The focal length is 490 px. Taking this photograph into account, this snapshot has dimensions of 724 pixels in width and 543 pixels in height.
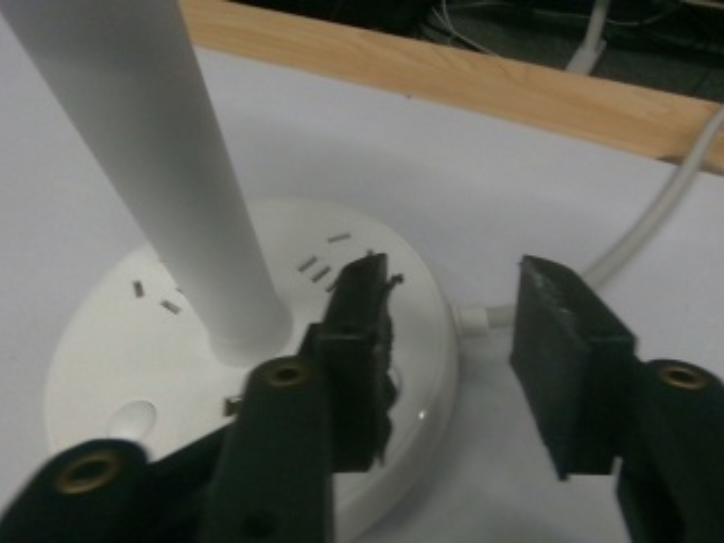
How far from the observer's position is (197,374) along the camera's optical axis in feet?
0.45

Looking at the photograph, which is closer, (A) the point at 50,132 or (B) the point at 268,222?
(B) the point at 268,222

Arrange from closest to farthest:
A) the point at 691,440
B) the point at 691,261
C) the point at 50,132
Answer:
the point at 691,440
the point at 691,261
the point at 50,132

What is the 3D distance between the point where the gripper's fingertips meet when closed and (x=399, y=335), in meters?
0.03

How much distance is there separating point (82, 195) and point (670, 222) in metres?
0.26

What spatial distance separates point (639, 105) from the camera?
0.930 ft

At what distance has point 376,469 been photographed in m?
0.12

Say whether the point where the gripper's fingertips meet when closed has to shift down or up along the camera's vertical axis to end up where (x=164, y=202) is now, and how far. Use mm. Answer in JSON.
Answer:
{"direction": "up", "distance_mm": 22}

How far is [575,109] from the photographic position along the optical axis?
285 millimetres

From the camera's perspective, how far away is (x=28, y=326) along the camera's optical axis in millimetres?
191

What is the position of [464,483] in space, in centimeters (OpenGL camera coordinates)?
(3.0, -6.2, -14.1)

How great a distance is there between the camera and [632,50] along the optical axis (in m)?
1.52

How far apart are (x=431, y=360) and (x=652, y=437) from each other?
7.8cm

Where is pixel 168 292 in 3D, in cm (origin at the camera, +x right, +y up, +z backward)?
(-6.0, -0.7, -15.7)

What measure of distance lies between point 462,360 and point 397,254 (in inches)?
1.70

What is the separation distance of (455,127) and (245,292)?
167 mm

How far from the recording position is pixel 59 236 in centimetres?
22.0

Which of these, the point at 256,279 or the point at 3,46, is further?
the point at 3,46

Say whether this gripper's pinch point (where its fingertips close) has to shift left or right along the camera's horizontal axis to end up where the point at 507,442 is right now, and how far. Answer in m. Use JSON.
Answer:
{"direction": "right", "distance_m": 0.026}

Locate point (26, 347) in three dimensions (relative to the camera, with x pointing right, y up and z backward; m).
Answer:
(-0.120, -0.027, -0.185)

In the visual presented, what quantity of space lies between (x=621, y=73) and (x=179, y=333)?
1680 mm

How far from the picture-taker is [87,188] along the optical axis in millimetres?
239

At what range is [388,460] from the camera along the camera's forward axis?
0.12 m

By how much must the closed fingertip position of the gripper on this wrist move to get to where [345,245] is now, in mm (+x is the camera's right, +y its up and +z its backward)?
(-24, 17, -52)

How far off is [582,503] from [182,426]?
0.11m

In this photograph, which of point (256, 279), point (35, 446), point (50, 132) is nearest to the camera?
point (256, 279)

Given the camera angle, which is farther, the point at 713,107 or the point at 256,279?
the point at 713,107
